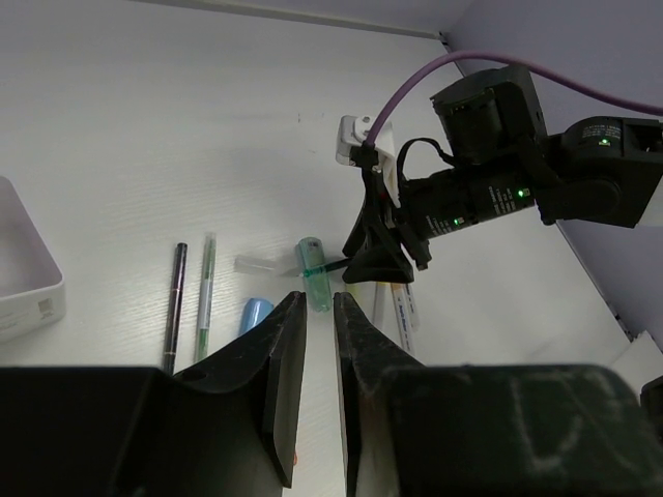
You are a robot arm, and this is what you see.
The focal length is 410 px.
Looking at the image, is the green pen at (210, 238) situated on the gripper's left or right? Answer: left
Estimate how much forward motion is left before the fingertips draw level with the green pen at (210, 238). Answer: 188 millimetres
